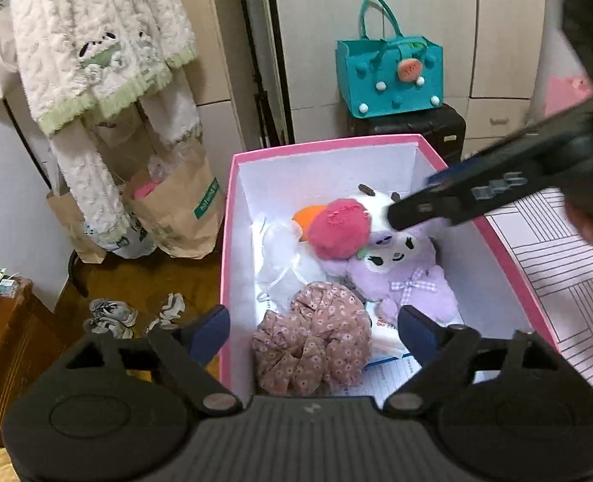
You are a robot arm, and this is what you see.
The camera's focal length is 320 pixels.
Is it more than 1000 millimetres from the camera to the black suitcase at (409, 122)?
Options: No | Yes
No
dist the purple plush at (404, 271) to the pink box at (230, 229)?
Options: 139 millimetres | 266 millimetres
139 millimetres
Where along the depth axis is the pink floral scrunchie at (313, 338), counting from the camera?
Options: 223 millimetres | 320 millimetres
223 millimetres
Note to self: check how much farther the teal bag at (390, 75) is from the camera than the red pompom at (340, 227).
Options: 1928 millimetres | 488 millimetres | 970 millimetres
488 millimetres
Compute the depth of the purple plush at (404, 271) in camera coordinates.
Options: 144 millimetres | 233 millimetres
233 millimetres
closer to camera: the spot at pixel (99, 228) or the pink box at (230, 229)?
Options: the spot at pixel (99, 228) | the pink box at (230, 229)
the pink box at (230, 229)
